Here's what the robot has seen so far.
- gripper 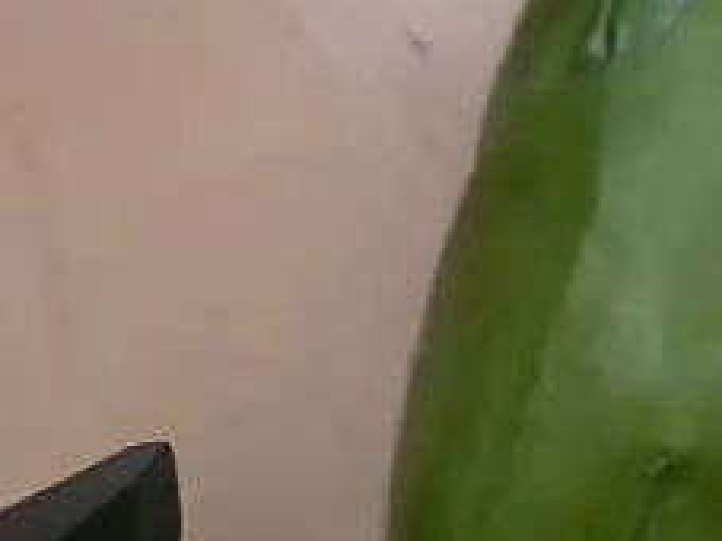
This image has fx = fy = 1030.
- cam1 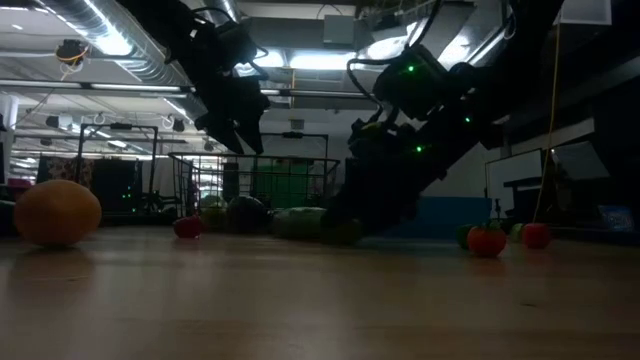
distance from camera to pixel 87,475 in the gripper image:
9.7cm
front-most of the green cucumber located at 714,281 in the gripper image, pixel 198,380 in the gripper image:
the green cucumber located at 714,281 in the gripper image
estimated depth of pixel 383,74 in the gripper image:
16.0cm
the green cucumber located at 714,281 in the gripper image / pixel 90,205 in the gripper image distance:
10.5cm
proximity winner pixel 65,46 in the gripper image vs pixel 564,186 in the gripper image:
pixel 564,186 in the gripper image
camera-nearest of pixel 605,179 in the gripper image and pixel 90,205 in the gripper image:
pixel 605,179 in the gripper image
